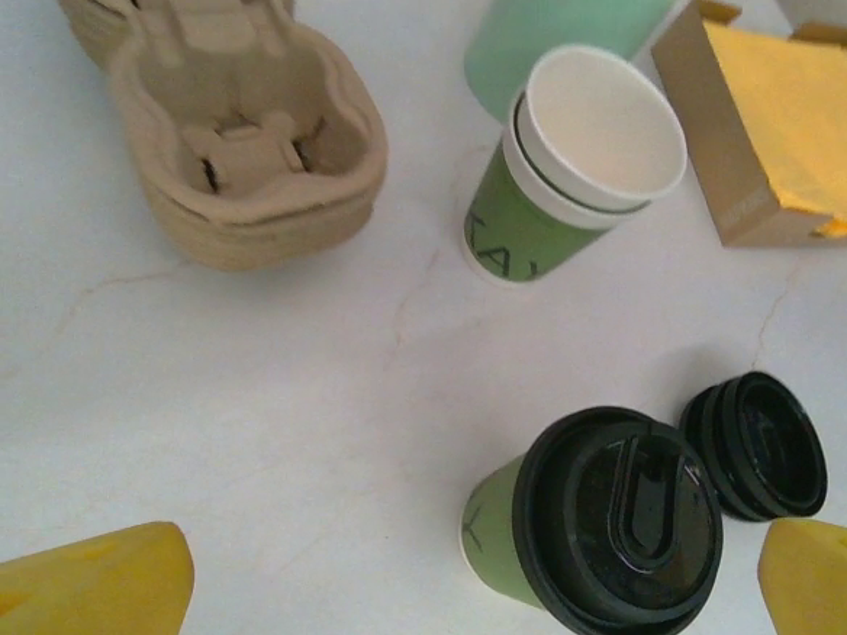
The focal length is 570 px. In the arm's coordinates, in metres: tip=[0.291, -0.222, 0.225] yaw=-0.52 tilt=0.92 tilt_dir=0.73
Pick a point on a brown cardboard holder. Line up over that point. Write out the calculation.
Brown cardboard holder: at (253, 122)
Spot straight below the gripper: (311, 573)
Offset right in the picture: about -0.057 m
Offset up in the picture: about 0.213 m
Picture right, in the arm's axes = (cos(yaw), sin(yaw)) = (cos(-0.52), sin(-0.52)) = (0.868, -0.497)
Picture up, in the arm's axes = (-sin(yaw), cos(yaw)) = (0.497, 0.868)
Move = offset right * picture right + offset up * picture up = -0.057 * (0.868, -0.497) + 0.213 * (0.497, 0.868) = (0.056, 0.213) m
New position = tip + move = (0.291, -0.222) + (0.056, 0.213) = (0.347, -0.009) m
Length of the move = sqrt(0.056^2 + 0.213^2) = 0.220 m
Lined up to begin with (within 0.02 m)? 0.220 >= 0.02, so no
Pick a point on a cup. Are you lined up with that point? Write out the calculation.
Cup: at (598, 528)
Spot straight below the gripper: (311, 573)
Offset right in the picture: about 0.083 m
Offset up in the picture: about 0.013 m
Picture right, in the arm's axes = (cos(yaw), sin(yaw)) = (cos(-0.52), sin(-0.52)) = (0.868, -0.497)
Picture up, in the arm's axes = (-sin(yaw), cos(yaw)) = (0.497, 0.868)
Move = offset right * picture right + offset up * picture up = 0.083 * (0.868, -0.497) + 0.013 * (0.497, 0.868) = (0.079, -0.030) m
New position = tip + move = (0.291, -0.222) + (0.079, -0.030) = (0.370, -0.252) m
Length of the move = sqrt(0.079^2 + (-0.030)^2) = 0.085 m
Lined up (within 0.02 m)? 0.085 >= 0.02, so no
